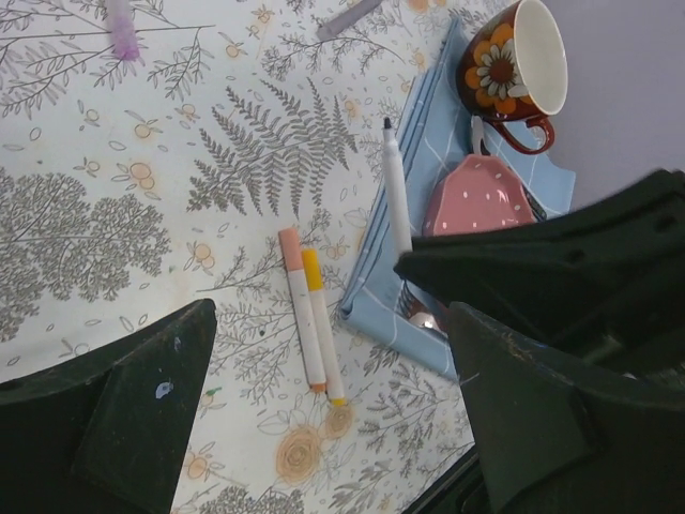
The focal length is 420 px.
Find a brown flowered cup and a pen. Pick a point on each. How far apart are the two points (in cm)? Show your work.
Brown flowered cup: pixel (512, 74), depth ≈ 37.7 cm
Pen: pixel (334, 379), depth ≈ 32.1 cm
Offset in the image plane ≈ 30.5 cm
Depth offset = 37.7 − 32.1 = 5.6 cm
Straight-line distance = √(offset in the image plane² + depth offset²) = √(30.5² + 5.6²) = 31.0 cm
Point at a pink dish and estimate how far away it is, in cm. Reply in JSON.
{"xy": [482, 197], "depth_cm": 45.4}
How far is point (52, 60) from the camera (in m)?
0.22
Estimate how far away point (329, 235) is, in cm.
33.3
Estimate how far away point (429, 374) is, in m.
0.40
